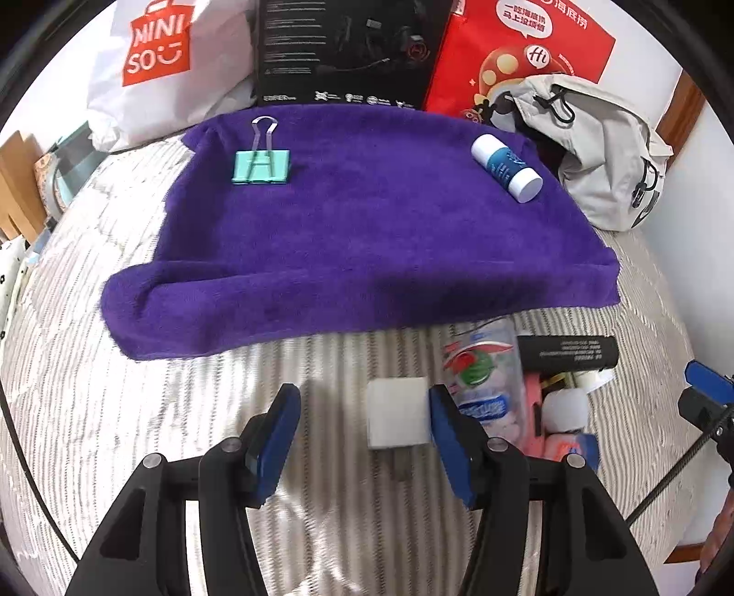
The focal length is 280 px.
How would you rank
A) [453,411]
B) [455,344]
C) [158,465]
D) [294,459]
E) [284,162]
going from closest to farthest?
[158,465]
[453,411]
[294,459]
[455,344]
[284,162]

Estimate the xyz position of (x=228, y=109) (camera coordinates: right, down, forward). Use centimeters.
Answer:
(-16.3, -25.3, 24.3)

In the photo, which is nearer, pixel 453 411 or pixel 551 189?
pixel 453 411

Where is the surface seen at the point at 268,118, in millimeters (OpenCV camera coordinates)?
(-86, -181, 198)

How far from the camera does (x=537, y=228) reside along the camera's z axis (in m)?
0.21

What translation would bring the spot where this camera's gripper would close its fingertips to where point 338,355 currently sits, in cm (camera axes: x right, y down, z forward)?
(-1.2, -1.6, 1.1)

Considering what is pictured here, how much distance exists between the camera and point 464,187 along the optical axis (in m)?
0.22

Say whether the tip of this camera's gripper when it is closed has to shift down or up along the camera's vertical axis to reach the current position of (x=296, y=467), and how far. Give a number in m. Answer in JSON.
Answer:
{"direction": "down", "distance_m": 0.033}

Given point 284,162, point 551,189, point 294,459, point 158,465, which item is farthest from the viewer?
point 551,189

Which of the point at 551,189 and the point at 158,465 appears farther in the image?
the point at 551,189

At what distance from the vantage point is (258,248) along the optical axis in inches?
6.28

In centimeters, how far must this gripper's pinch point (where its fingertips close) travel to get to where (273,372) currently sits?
4.5

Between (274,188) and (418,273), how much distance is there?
0.13 m

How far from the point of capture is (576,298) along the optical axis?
171 mm

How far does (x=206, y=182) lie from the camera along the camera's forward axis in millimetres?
158

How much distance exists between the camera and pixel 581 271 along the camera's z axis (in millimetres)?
152

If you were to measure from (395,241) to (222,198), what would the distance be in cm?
12.7

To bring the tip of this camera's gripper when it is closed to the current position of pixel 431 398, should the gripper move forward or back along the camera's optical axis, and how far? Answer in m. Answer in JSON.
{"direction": "back", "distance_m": 0.020}

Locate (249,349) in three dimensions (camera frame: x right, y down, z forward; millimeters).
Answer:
(-58, 16, 136)

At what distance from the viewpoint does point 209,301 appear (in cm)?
10.7

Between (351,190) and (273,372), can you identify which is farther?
(351,190)

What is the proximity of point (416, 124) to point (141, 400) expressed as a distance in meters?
0.32

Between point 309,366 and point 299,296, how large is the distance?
0.124 ft

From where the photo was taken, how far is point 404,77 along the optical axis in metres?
0.24

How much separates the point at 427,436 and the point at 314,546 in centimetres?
7.5

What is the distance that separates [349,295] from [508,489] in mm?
97

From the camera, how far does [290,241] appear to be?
0.17 m
